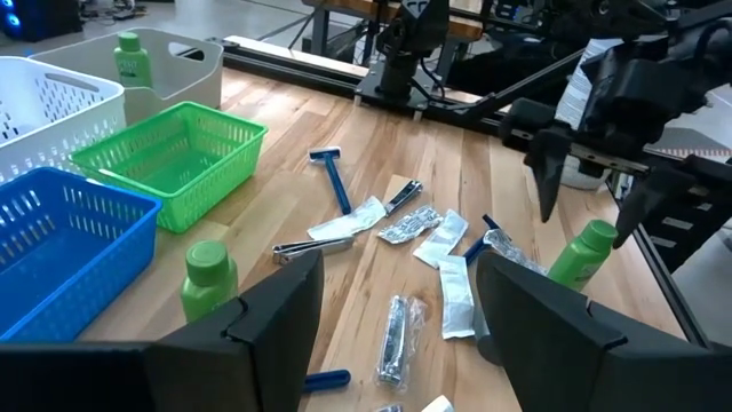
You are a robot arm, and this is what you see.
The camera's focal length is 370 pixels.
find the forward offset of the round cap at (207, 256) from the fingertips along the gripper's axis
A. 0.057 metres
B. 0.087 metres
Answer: B
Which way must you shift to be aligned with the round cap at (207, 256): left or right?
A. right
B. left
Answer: B
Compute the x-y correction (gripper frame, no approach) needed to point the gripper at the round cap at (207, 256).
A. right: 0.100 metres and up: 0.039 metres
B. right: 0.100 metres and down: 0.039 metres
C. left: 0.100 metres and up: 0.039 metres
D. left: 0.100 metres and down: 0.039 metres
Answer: D
